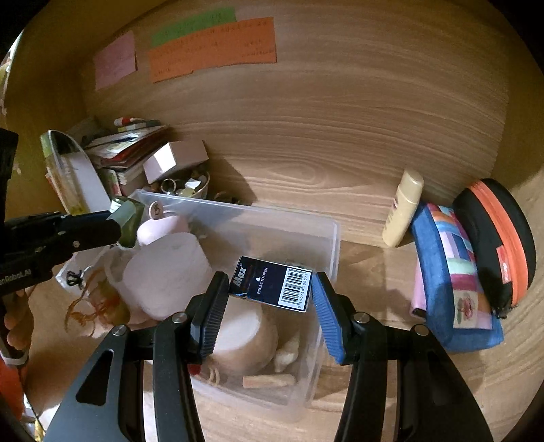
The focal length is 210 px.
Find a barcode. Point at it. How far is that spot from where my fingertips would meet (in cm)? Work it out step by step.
Where the fingertips would meet: pixel (270, 284), depth ≈ 12.9 cm
Barcode: pixel (295, 288), depth ≈ 11.8 cm
Forward = object depth - fingertip depth = 11.8 - 12.9 = -1.1 cm
Right of the fingertips ≈ 1.5 cm
Down from the fingertips ≈ -0.1 cm
Total distance = √(forward² + right² + down²) = √((-1.1)² + 1.5² + (-0.1)²) = 1.9 cm
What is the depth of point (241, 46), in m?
0.184
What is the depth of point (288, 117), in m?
0.235
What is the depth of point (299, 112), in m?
0.226
